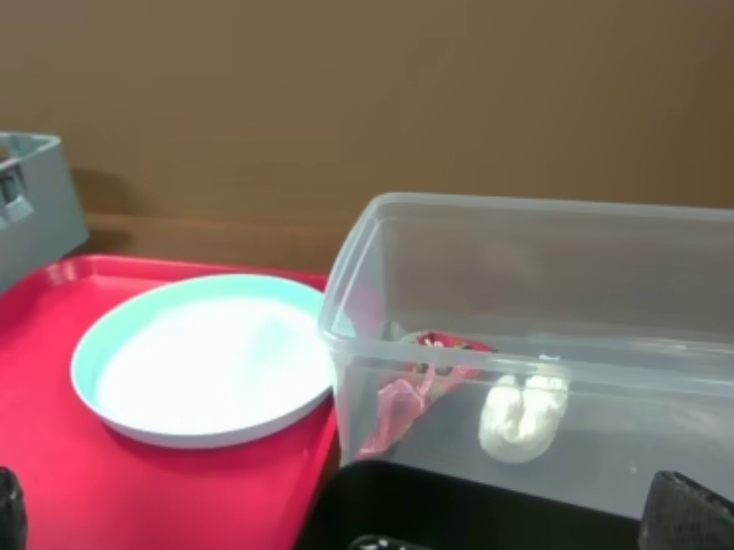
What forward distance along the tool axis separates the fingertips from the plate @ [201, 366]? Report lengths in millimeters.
Close to 296 millimeters.
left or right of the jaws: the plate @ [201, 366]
It's left for the plate @ [201, 366].
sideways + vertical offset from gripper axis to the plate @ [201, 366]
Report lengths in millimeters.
Move the gripper 91 millimeters left and 173 millimeters down.
